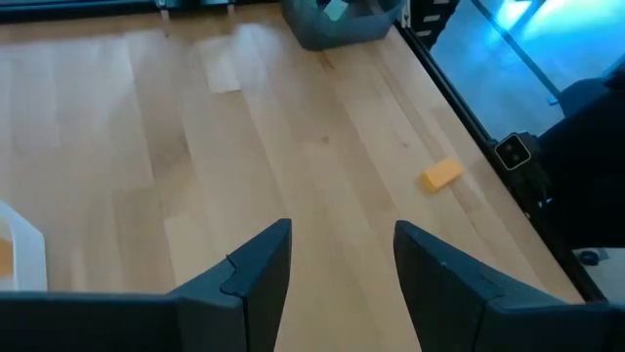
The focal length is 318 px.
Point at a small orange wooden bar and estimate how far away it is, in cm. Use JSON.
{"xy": [442, 175], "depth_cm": 45.0}
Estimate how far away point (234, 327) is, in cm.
5.3
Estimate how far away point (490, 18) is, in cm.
213.3
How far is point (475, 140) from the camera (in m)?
0.514
